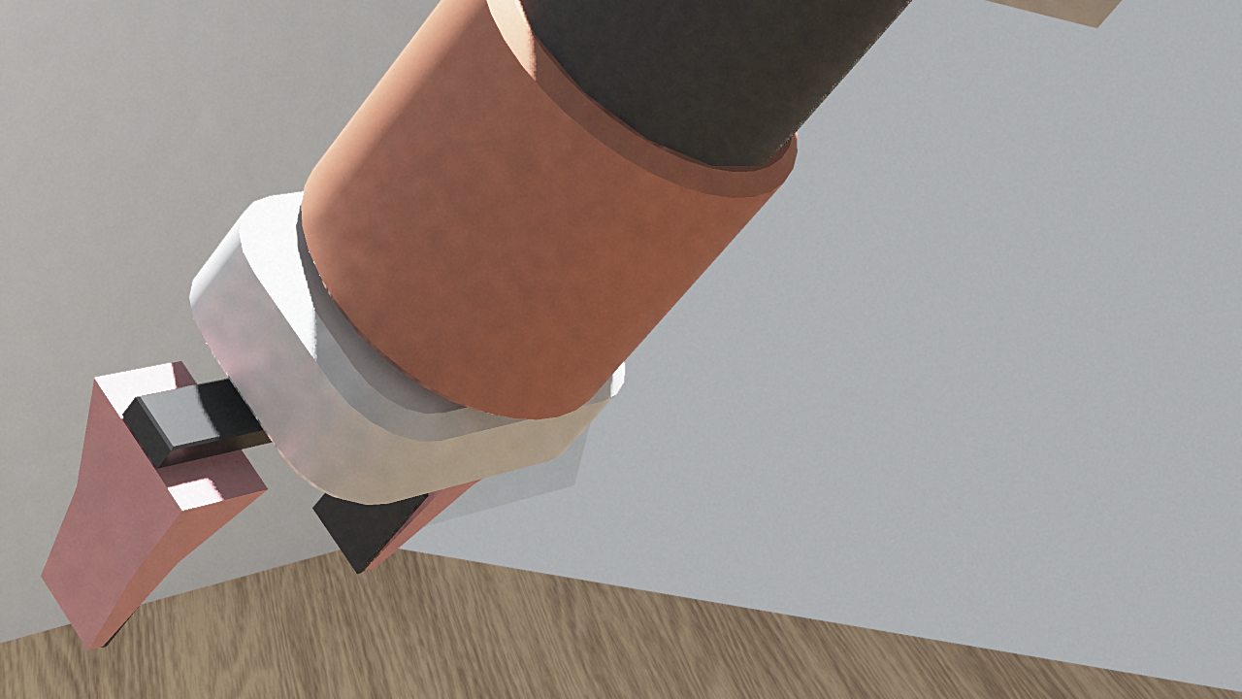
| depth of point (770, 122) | 474 millimetres |
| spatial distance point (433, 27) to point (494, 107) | 25 millimetres |
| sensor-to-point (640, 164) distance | 468 millimetres |
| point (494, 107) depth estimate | 472 millimetres |
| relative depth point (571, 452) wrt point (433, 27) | 4466 millimetres |
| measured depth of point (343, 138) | 507 millimetres |
